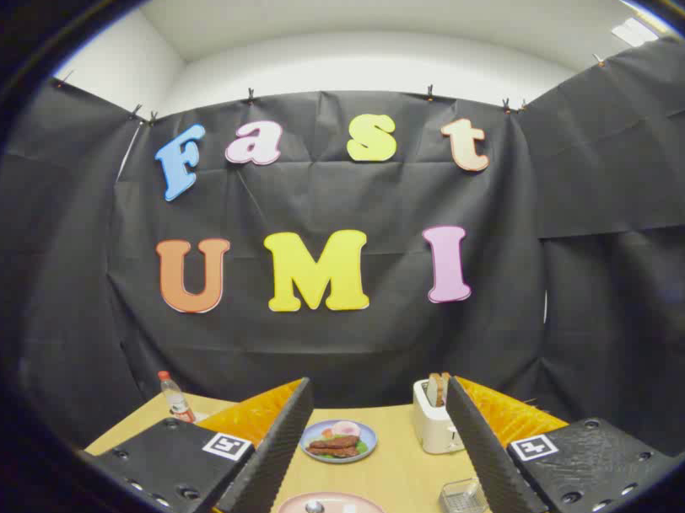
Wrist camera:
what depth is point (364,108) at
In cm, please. It's roughly 99.3 cm from the lens.
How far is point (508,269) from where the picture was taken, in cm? Depth: 88.2 cm.
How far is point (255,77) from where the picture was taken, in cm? Roughly 100.6 cm.
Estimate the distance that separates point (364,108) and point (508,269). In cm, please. About 96.3 cm, straight-line.
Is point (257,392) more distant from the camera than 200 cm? no
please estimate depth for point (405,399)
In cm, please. I'd say 85.5 cm.
